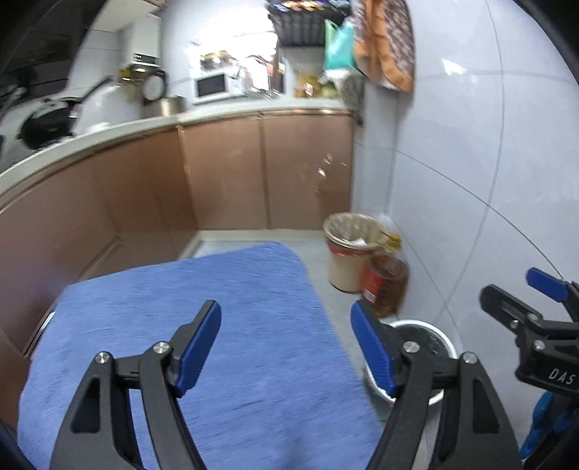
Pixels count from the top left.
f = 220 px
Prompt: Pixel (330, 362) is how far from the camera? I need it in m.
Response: 0.240

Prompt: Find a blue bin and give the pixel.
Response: blue bin not found

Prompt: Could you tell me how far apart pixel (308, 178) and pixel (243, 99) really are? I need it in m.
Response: 0.826

